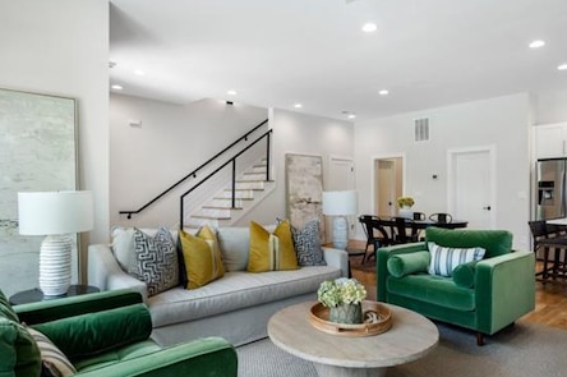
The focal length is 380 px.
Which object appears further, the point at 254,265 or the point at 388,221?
the point at 388,221

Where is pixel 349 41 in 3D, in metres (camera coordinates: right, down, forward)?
(0.75, -1.64, 4.30)

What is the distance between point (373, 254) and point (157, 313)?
464 centimetres

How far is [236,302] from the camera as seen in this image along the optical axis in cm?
299

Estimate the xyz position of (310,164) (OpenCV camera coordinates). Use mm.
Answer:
(602, -506, 8125)

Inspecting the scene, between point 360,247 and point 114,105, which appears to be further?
point 360,247

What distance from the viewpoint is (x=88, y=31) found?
339 centimetres

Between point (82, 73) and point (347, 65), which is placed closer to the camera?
point (82, 73)

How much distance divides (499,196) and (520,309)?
3955 millimetres

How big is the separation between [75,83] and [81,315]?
6.85ft

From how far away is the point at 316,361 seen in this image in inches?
76.6

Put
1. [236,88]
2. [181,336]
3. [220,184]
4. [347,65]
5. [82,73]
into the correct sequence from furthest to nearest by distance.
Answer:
[220,184], [236,88], [347,65], [82,73], [181,336]

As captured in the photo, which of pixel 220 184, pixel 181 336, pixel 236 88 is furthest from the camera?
pixel 220 184

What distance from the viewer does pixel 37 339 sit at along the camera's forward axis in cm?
155

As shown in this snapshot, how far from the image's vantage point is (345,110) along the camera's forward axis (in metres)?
7.89

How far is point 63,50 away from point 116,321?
238 cm

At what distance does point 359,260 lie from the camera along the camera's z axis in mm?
6648

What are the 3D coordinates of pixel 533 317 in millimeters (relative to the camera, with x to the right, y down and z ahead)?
(2412, 1245, 3546)

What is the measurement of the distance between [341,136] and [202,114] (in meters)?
3.18

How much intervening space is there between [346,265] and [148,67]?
3.72 m

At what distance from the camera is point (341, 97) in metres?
6.84

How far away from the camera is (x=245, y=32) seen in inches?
163

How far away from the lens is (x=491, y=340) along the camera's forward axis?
9.85ft
